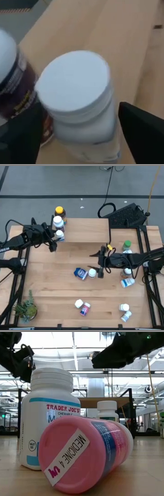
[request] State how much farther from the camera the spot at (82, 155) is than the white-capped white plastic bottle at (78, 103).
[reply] Depth difference is 4.5 cm.
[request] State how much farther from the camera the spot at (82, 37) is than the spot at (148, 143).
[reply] Depth difference is 17.0 cm.
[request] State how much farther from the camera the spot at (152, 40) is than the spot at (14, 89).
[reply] Depth difference is 30.9 cm.
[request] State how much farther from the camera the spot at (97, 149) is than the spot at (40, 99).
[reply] Depth difference is 2.8 cm.
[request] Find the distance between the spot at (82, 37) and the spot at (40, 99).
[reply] That's roughly 17.8 cm.
